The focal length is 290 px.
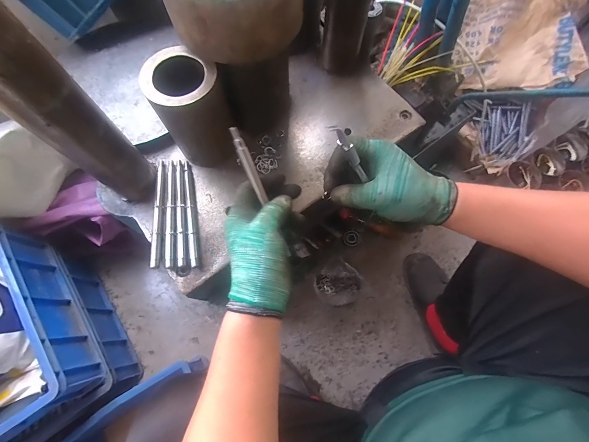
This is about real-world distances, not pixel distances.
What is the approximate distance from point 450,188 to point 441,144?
71.4 cm

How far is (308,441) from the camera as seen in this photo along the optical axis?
0.384 meters

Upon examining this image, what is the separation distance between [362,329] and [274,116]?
23.62 inches

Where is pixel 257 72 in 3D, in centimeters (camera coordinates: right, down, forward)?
(-4.8, -19.1, 36.9)

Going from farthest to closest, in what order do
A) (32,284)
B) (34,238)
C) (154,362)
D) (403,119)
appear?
1. (154,362)
2. (34,238)
3. (32,284)
4. (403,119)

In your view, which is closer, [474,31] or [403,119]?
[403,119]

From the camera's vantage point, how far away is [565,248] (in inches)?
11.30

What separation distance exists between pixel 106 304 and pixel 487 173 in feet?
3.825

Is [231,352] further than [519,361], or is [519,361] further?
[519,361]

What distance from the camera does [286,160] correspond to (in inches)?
17.70

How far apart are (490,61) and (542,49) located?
0.407ft

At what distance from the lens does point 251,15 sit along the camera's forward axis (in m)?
0.268

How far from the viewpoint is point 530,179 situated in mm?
817

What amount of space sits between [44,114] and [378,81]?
1.528ft

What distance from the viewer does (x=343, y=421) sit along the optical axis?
412 mm

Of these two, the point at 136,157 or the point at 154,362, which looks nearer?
the point at 136,157

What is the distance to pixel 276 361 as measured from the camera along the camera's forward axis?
0.294 m

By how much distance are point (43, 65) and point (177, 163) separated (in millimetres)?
204

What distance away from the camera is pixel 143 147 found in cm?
43.7

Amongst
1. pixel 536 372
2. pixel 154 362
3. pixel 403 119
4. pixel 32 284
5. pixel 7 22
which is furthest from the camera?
pixel 154 362

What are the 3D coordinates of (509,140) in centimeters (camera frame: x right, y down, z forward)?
(66.5, -25.1, 88.9)

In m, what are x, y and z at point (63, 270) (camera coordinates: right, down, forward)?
(-0.553, 0.118, 0.689)

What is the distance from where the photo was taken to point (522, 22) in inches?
31.58
